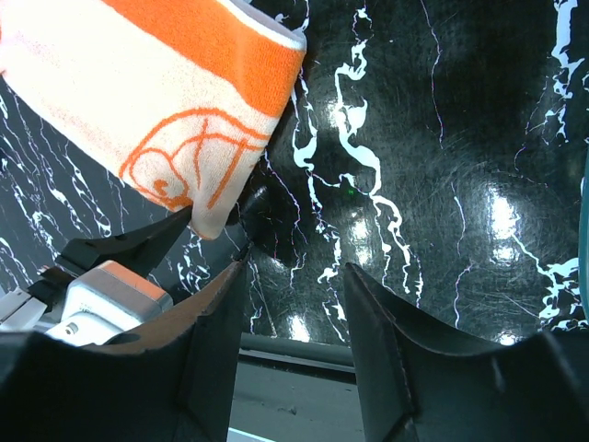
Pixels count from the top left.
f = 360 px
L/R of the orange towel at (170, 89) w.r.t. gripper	left
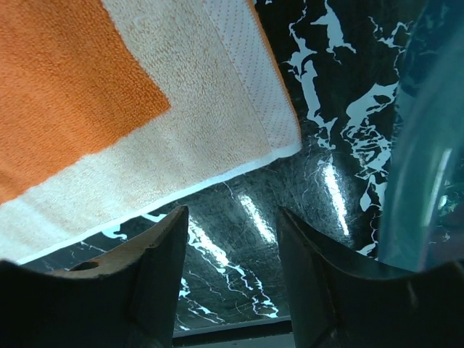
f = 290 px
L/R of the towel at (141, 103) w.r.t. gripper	left
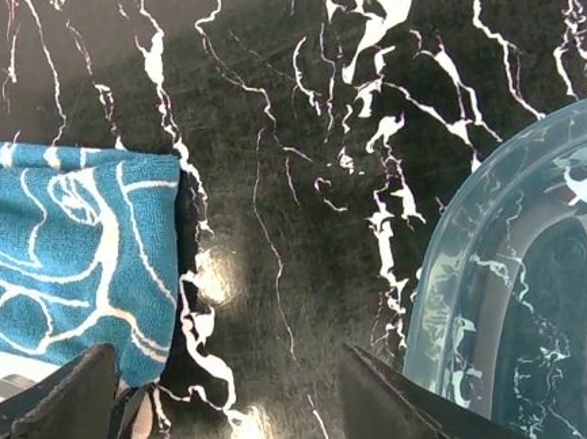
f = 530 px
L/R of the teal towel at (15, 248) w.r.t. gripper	left
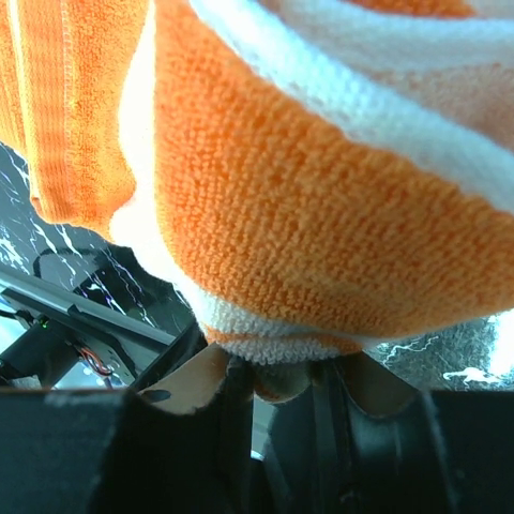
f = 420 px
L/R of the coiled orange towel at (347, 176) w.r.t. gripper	right
